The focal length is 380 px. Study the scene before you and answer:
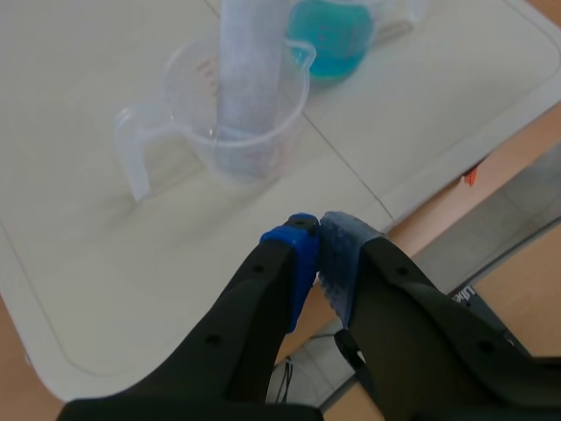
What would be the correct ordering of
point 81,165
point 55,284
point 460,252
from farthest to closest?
point 460,252, point 81,165, point 55,284

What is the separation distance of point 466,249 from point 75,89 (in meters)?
1.192

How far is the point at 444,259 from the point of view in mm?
1198

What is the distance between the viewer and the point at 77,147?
327 millimetres

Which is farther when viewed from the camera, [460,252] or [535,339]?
[460,252]

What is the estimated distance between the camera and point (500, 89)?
1.156ft

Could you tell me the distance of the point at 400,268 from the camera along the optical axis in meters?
0.094

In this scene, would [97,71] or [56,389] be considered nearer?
[56,389]

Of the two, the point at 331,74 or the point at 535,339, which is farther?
the point at 535,339

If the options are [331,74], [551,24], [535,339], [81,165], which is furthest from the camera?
[535,339]

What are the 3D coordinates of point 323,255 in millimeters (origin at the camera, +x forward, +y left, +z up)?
(129, -15, -15)

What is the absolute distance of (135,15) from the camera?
1.249ft

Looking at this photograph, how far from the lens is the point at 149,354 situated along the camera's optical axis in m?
0.268

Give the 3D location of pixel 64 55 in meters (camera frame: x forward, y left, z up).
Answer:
(0.362, 0.206, 0.148)

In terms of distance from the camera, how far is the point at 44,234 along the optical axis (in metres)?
0.299

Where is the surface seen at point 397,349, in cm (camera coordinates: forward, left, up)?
(8.6, -2.7, -3.2)

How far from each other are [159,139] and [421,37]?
274 mm

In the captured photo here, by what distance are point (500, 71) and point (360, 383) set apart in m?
0.370

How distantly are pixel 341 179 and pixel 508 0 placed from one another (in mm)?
283

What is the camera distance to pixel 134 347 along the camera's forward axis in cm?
26.9

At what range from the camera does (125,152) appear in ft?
0.867

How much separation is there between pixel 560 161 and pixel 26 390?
1604 millimetres

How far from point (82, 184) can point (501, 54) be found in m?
0.409
